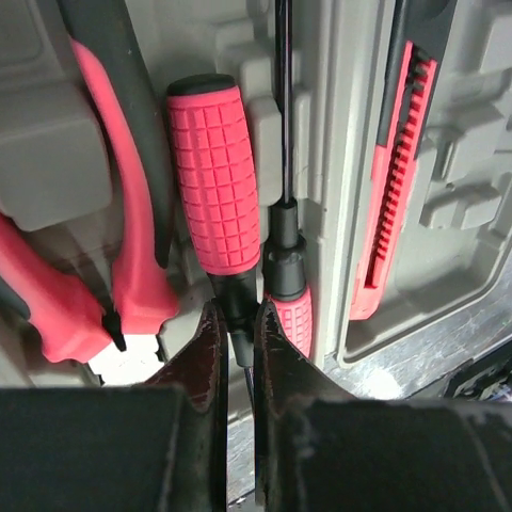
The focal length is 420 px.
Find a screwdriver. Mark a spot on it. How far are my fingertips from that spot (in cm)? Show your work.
Where the fingertips would meet: pixel (243, 312), depth ≈ 14.9 cm
Screwdriver: pixel (211, 139), depth ≈ 10.9 cm
Ahead = object depth − fingertip depth = 10.9 − 14.9 = -4.0 cm
Right of the fingertips ≈ -0.8 cm
Down from the fingertips ≈ -5.0 cm
Total distance = √(ahead² + right² + down²) = √((-4.0)² + (-0.8)² + (-5.0)²) = 6.5 cm
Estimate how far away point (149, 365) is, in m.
0.155
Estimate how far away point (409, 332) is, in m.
0.236
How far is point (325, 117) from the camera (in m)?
0.128
